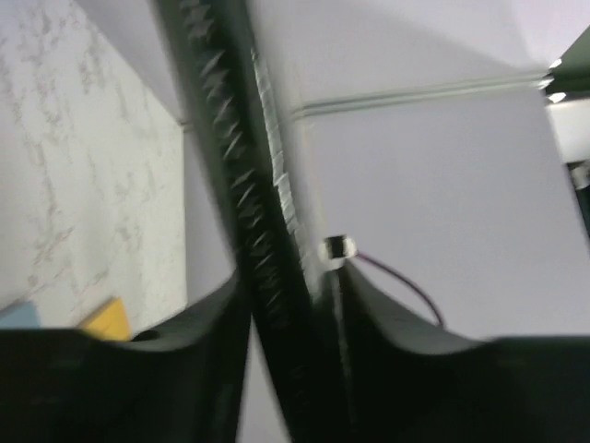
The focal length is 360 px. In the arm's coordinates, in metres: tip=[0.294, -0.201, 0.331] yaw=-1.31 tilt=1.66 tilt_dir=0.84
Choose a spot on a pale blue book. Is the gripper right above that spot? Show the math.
Pale blue book: pixel (21, 316)
Where the gripper would land: left of the picture
Error right in the picture ~ 0.089 m
Error up in the picture ~ 0.185 m
Picture right, in the arm's axes = (cos(yaw), sin(yaw)) = (cos(-1.31), sin(-1.31)) = (0.258, -0.966)
Picture up, in the arm's axes = (-sin(yaw), cos(yaw)) = (0.966, 0.258)
Move = error right * picture right + error up * picture up = 0.089 * (0.258, -0.966) + 0.185 * (0.966, 0.258) = (0.202, -0.038) m
Goal = tip + move = (0.294, -0.201) + (0.202, -0.038) = (0.496, -0.239) m
Length of the move = sqrt(0.202**2 + (-0.038)**2) = 0.206 m
Lined up (within 0.02 m)? 0.206 >= 0.02, so no
